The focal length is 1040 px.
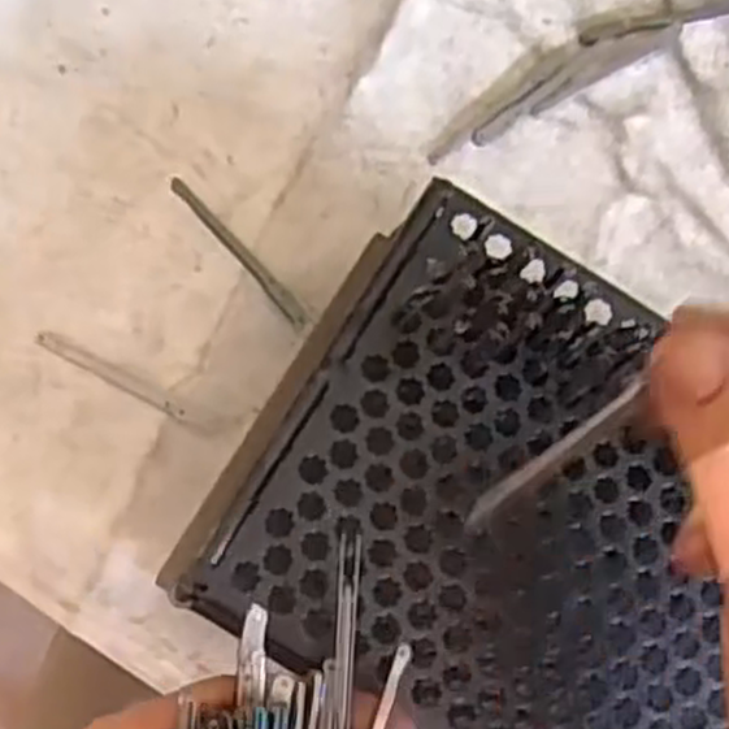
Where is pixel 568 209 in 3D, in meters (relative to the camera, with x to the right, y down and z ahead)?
(0.072, -0.054, 0.404)

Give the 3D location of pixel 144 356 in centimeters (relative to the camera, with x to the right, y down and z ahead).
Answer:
(-7.4, -0.3, 34.7)

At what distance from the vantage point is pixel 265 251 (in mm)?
362

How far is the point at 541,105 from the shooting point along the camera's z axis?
1.351 ft

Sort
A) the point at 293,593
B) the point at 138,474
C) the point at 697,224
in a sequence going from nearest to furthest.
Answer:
1. the point at 293,593
2. the point at 138,474
3. the point at 697,224

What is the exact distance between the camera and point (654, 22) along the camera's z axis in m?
0.429

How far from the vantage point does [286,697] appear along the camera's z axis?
0.843 feet

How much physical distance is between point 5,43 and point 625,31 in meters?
0.228

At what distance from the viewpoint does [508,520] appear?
29.9 cm

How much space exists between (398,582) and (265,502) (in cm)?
4.3

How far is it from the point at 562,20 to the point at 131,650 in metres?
0.280

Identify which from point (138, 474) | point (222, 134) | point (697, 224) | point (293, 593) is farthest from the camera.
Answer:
point (697, 224)

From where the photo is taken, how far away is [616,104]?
42.0cm

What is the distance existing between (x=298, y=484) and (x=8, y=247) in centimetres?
14.1

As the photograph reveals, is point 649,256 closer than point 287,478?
No

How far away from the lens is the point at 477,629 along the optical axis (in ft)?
0.944

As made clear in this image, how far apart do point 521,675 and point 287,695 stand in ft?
0.229

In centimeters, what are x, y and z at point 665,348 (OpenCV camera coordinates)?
(6.2, -0.2, 23.3)

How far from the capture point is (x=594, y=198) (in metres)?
0.408

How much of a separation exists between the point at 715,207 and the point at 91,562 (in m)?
0.264

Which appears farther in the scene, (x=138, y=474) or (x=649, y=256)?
(x=649, y=256)

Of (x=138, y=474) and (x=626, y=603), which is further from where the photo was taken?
(x=138, y=474)

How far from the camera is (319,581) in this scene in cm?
28.0
